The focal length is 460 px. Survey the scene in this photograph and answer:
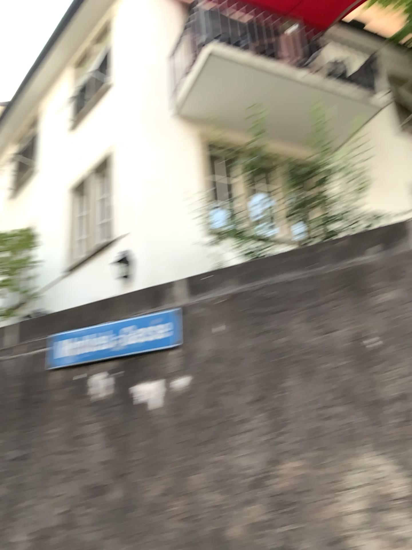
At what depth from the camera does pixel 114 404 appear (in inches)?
95.7

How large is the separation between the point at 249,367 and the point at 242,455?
388 mm

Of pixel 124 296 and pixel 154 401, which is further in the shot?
pixel 124 296

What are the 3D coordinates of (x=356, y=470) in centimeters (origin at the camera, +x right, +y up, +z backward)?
(59, -78, -182)

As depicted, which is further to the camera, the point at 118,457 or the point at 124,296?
the point at 124,296

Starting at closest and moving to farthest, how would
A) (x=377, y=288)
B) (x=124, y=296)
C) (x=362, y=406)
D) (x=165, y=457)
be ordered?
(x=362, y=406)
(x=377, y=288)
(x=165, y=457)
(x=124, y=296)

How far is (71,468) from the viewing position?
240 centimetres

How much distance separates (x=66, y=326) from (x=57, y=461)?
2.46 feet

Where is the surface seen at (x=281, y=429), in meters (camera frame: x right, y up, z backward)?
(0.32, -0.68, -2.00)

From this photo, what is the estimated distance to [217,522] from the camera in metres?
1.98

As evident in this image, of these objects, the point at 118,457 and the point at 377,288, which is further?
the point at 118,457

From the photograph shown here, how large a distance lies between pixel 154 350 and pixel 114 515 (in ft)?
2.63

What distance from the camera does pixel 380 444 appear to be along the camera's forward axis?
1815 mm

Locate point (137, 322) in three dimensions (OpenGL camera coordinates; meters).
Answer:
(-0.38, -0.27, -2.52)

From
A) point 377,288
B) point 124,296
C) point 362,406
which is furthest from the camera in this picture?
point 124,296

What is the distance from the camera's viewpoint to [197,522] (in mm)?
2016

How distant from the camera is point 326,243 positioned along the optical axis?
7.35 feet

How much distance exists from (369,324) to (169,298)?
104 centimetres

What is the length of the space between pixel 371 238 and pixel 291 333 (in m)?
0.57

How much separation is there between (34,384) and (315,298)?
1.72m

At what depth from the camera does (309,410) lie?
198 cm

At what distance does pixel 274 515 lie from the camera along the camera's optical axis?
1886 millimetres

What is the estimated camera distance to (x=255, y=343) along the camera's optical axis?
220 centimetres
